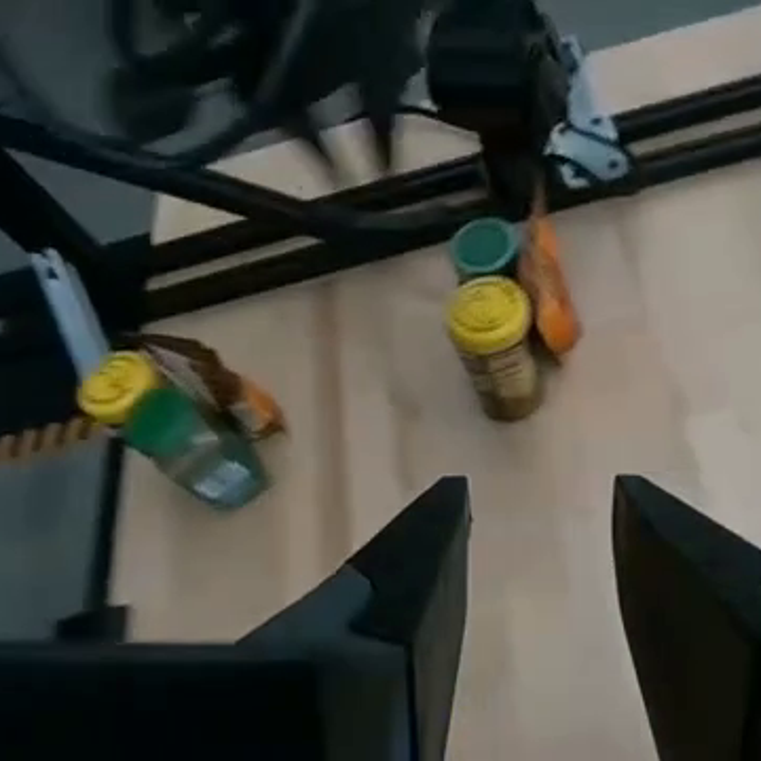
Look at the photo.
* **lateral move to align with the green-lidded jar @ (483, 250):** Left by 0.5 centimeters.
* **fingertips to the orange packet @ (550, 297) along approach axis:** 34.6 centimeters.
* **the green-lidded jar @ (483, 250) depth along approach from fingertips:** 33.5 centimeters.
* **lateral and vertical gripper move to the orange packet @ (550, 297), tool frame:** Right by 4.0 centimeters, down by 4.8 centimeters.
